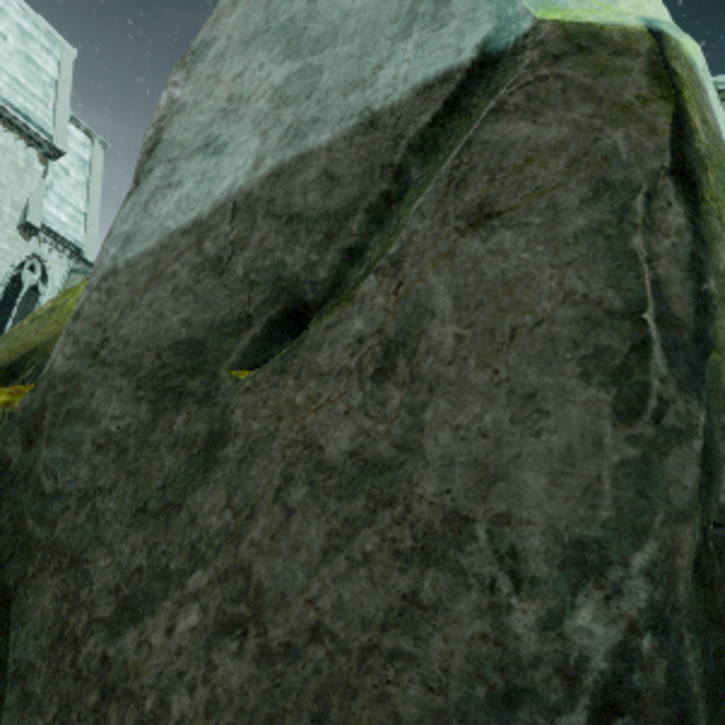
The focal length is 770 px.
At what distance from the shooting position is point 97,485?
7.26ft

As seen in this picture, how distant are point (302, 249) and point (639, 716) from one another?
155 cm

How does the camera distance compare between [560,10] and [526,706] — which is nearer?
[526,706]

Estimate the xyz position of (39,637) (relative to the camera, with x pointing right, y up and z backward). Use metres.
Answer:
(-0.92, -0.78, -2.06)

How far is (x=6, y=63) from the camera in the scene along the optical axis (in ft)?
96.3

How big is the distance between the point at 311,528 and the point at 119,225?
1.64 m

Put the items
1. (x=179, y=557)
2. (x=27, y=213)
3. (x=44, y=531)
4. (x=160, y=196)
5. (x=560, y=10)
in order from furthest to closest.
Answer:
(x=27, y=213), (x=160, y=196), (x=560, y=10), (x=44, y=531), (x=179, y=557)

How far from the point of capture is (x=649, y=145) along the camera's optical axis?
2.05m

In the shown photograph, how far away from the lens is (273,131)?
2714 millimetres

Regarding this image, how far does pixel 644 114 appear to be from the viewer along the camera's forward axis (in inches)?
83.6

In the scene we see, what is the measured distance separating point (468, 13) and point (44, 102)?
107ft

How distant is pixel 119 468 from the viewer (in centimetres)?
220

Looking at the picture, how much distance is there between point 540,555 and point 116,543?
3.76 ft

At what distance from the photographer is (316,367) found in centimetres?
208

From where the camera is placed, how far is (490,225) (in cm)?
206

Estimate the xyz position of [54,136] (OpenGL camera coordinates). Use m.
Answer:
(-12.58, 9.16, -30.34)

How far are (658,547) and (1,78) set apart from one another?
3289cm

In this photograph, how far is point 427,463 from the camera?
1.76 m

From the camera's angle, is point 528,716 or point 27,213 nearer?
point 528,716

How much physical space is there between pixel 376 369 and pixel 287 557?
520 mm

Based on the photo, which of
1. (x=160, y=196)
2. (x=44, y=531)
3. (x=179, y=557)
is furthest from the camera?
(x=160, y=196)

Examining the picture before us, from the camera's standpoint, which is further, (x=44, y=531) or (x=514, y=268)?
(x=44, y=531)

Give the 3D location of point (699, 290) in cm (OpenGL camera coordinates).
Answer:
(76, 16, -187)
